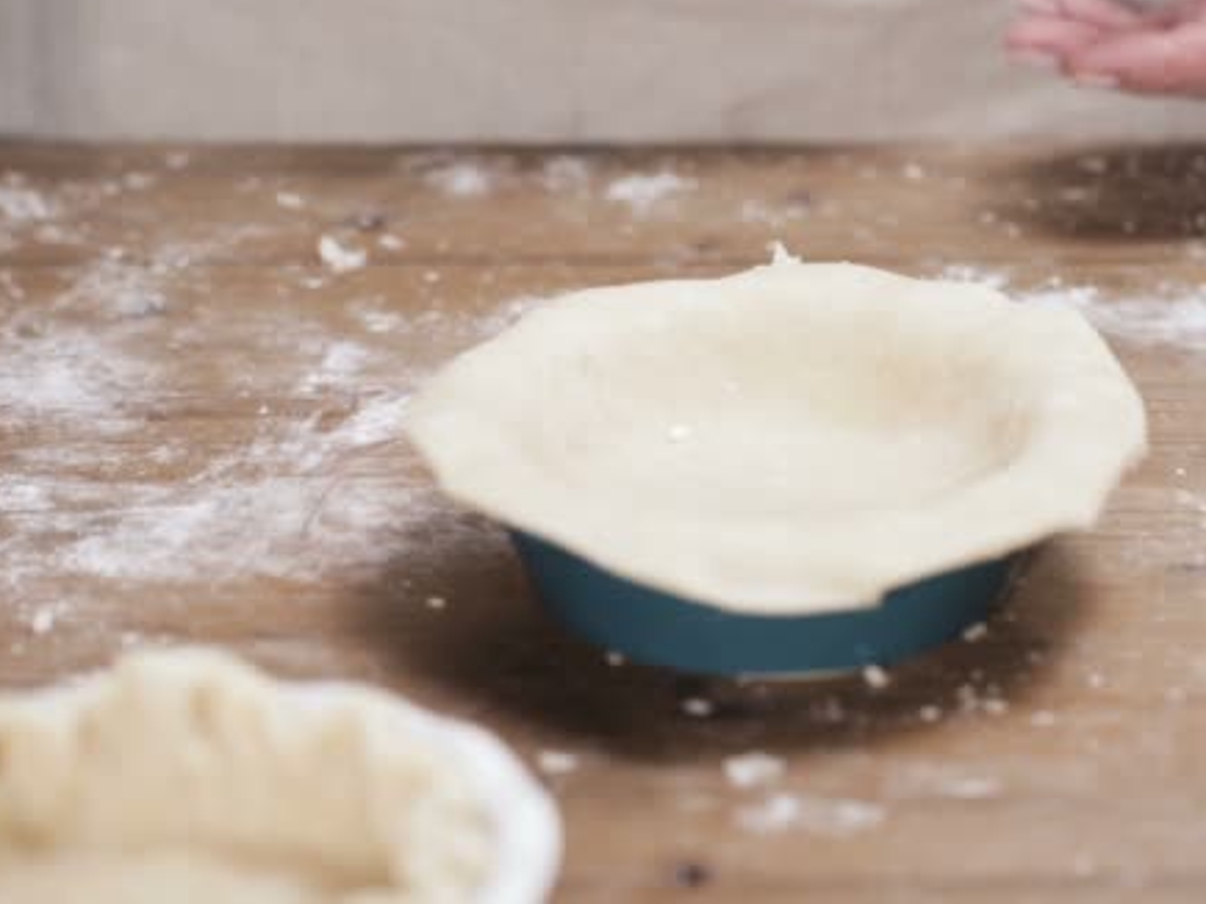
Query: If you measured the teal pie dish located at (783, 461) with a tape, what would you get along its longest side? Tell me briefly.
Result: The actual length of the teal pie dish located at (783, 461) is close to 250 mm.
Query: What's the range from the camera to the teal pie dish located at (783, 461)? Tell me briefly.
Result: The distance from the camera to the teal pie dish located at (783, 461) is 1169 mm.
